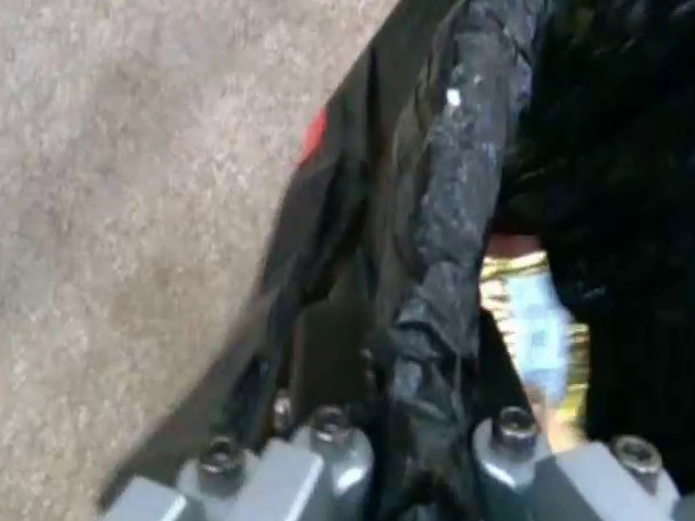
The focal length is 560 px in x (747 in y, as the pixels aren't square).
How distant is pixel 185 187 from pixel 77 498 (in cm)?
14.9

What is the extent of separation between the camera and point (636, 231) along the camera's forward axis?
0.715 ft

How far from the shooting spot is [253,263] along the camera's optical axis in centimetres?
35.4

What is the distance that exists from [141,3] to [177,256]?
131 millimetres

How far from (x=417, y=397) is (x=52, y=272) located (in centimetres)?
27.8

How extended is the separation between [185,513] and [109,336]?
25.8 cm

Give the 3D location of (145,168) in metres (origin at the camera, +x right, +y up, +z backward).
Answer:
(-0.124, 0.042, -0.342)

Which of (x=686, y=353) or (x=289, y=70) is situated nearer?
(x=686, y=353)

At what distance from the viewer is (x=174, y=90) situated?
1.185 ft

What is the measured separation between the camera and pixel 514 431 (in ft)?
0.30

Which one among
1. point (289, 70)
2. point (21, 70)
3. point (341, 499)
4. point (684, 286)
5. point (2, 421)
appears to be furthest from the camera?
point (289, 70)

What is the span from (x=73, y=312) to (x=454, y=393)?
0.27 m

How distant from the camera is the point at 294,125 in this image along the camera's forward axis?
1.281 feet

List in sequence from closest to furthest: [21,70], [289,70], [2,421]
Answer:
1. [2,421]
2. [21,70]
3. [289,70]

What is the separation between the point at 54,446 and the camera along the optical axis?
0.29 metres

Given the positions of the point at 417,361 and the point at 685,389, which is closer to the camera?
the point at 417,361

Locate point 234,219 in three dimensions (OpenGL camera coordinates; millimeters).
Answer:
(-72, 19, -357)

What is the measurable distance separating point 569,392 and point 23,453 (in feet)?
0.89

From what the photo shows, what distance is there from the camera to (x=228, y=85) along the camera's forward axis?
37.8 centimetres

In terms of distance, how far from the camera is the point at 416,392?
0.09 m

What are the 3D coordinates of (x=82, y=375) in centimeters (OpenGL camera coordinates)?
(-14.6, -4.7, -30.1)

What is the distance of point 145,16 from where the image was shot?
1.201 ft

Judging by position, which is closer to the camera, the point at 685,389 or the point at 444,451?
the point at 444,451
